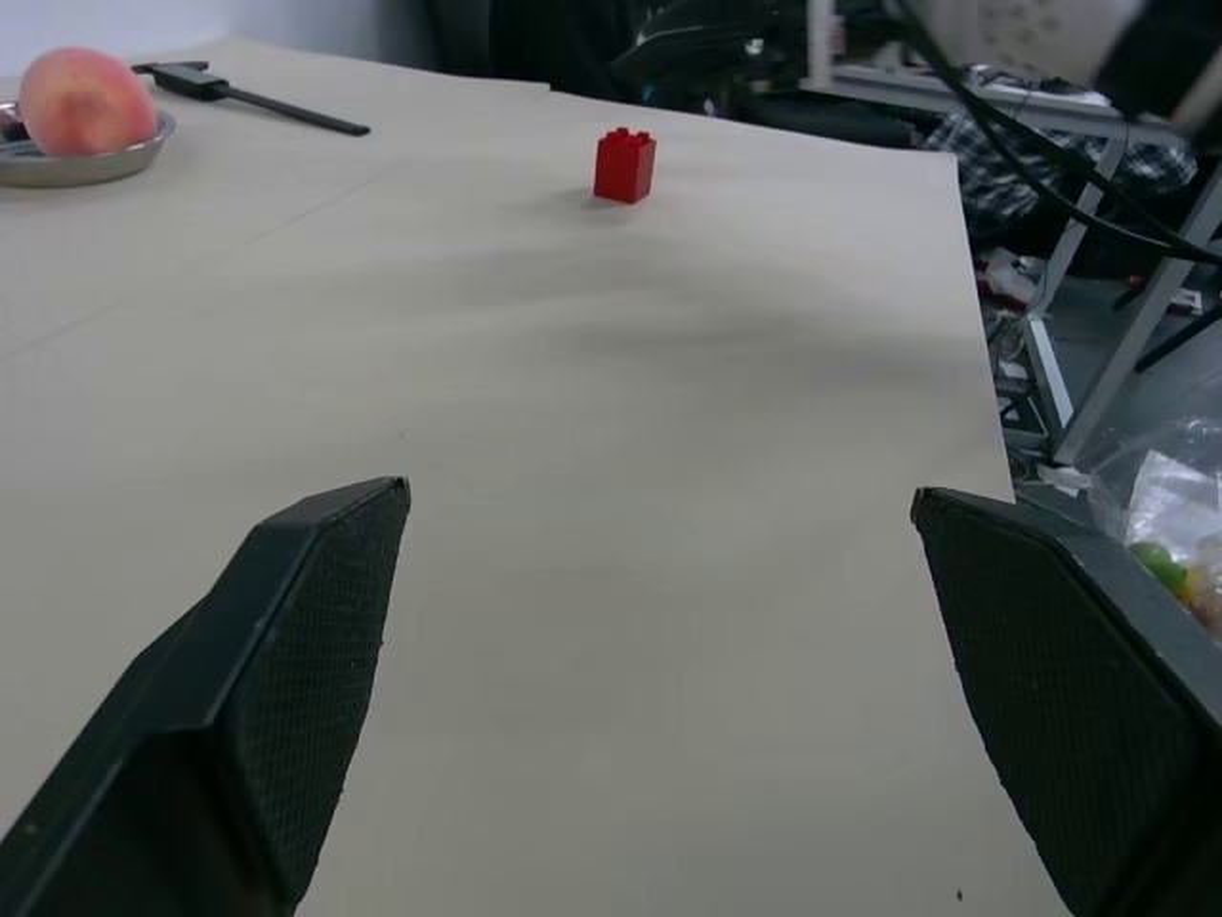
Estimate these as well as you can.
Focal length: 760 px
I'd like to know the width of the small red studded plastic brick seen at (625,153).
a) 7.0 cm
b) 1.0 cm
c) 3.6 cm
d) 1.9 cm
Answer: c
What distance is the small red studded plastic brick seen at (625,153) from the camera at?
a) 30.1 cm
b) 48.9 cm
Answer: b
